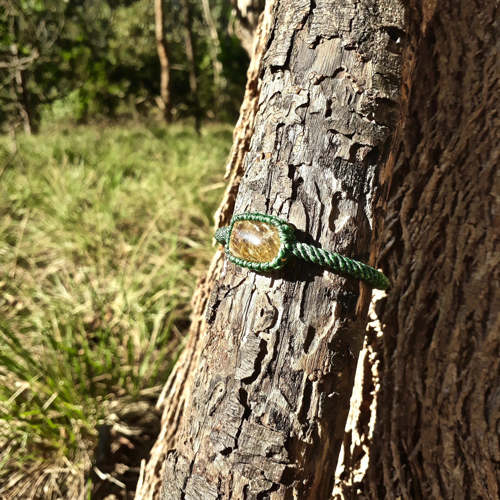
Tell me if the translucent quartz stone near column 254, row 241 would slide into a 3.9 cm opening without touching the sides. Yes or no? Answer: yes
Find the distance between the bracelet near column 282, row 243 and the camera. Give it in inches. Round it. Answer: 7 in from the camera.
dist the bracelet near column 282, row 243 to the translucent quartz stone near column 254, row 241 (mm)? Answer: 12 mm or so.
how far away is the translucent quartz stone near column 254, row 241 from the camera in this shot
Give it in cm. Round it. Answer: It's 19 cm away.
